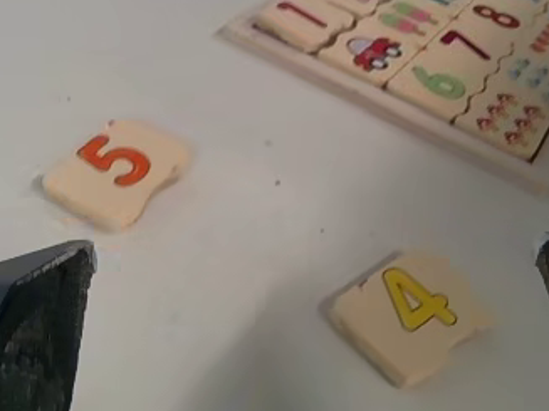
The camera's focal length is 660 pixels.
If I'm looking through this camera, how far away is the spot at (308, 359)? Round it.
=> 6 in from the camera.
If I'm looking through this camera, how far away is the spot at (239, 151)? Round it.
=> 8 in from the camera.
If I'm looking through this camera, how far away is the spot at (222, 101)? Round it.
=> 9 in from the camera.
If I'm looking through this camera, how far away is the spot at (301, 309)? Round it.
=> 6 in from the camera.
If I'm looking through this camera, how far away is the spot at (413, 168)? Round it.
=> 8 in from the camera.
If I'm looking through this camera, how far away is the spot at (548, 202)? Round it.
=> 8 in from the camera.
